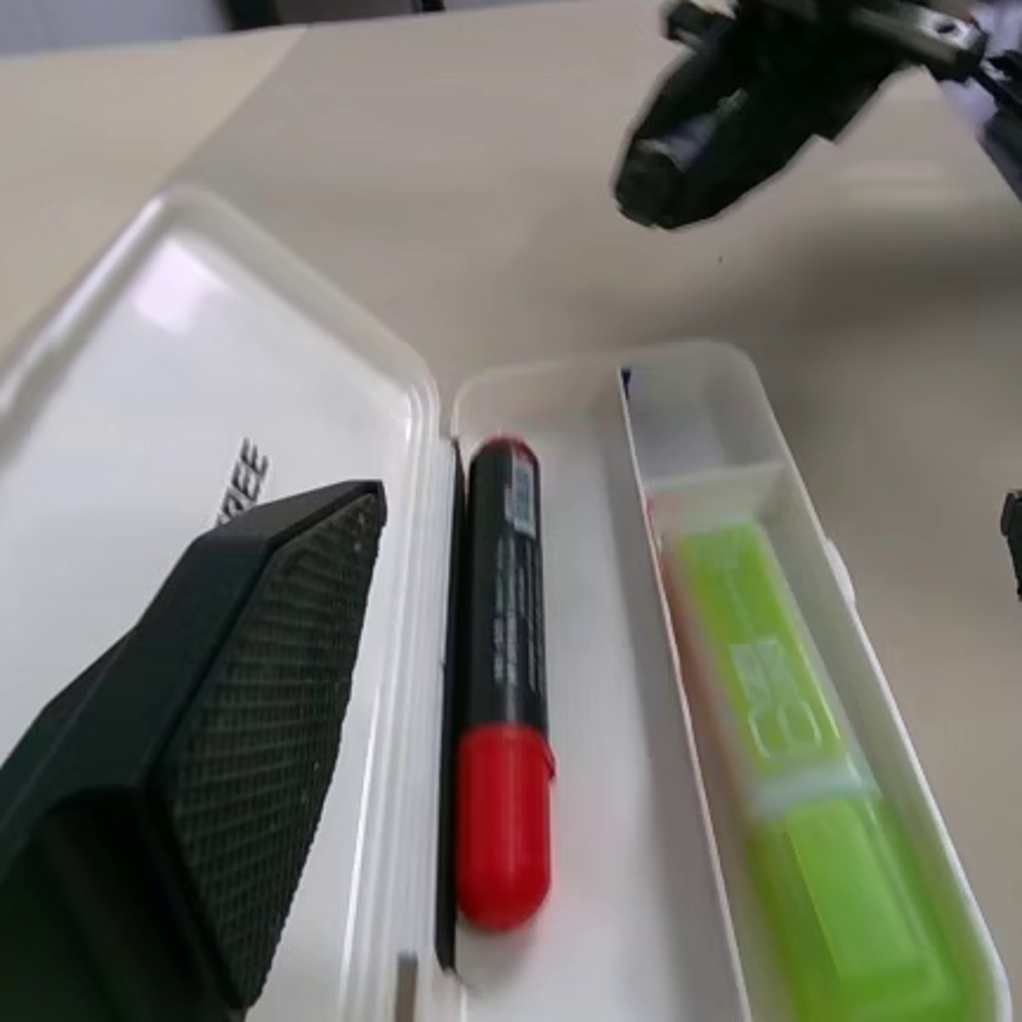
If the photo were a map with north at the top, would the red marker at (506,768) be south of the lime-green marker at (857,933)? no
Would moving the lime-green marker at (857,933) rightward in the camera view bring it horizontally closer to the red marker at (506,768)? no
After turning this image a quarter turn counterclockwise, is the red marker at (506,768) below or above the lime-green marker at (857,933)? below
